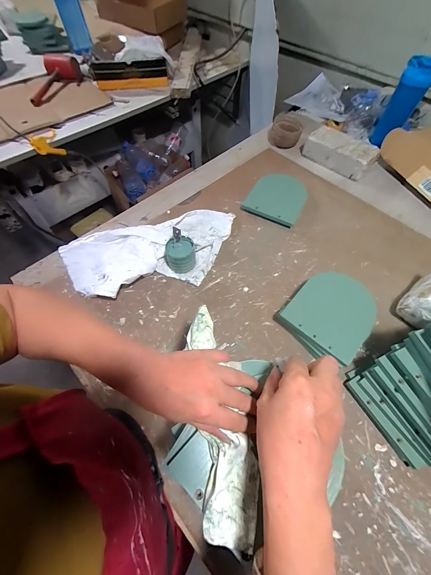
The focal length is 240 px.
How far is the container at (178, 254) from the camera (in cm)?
55.5
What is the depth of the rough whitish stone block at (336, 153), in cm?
75.7
